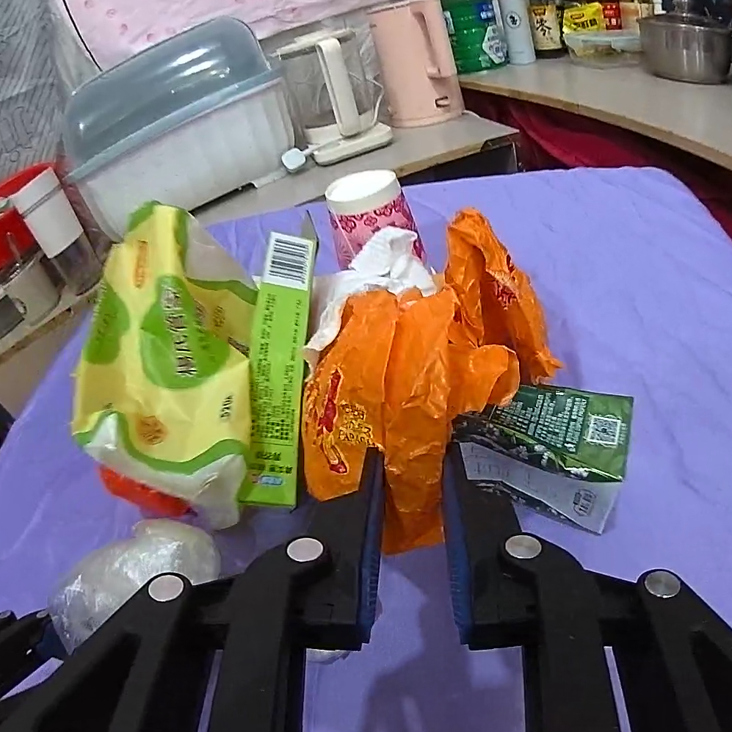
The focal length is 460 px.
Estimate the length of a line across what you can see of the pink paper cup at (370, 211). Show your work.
Physical size: about 5.4 cm
Endpoints: (332, 227), (404, 198)
Size in pixels = sqrt((404 - 332)^2 + (227 - 198)^2) = 78 px
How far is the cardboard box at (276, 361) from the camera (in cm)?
22.1
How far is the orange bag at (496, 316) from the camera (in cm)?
18.2
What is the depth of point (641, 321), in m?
0.266
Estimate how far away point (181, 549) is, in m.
0.143
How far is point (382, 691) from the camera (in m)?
0.146
